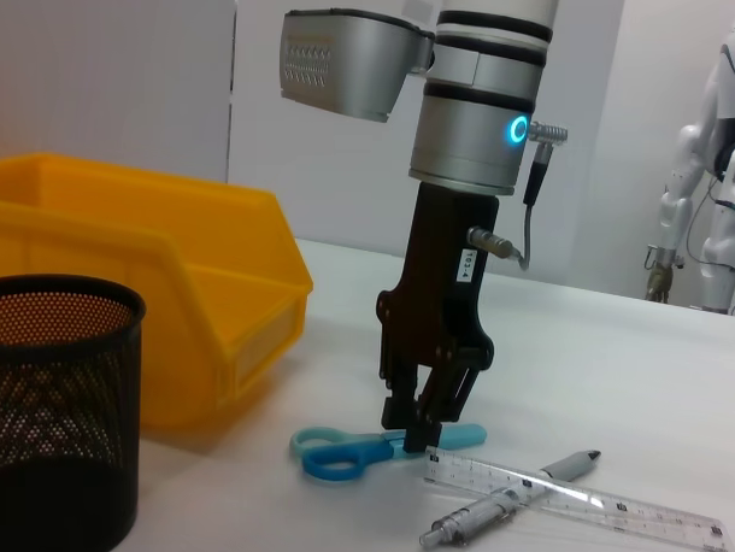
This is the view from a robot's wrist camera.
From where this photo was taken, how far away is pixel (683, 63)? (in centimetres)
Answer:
I'd say 232.0 centimetres.
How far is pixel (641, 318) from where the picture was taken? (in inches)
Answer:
Close to 28.2 inches.
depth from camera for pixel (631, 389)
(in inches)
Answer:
About 21.8 inches.
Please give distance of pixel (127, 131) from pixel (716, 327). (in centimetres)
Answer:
Roughly 57.9 centimetres in a straight line.
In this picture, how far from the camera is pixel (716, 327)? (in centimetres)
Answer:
Estimated at 71.8 centimetres.
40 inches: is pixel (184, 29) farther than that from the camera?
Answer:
no
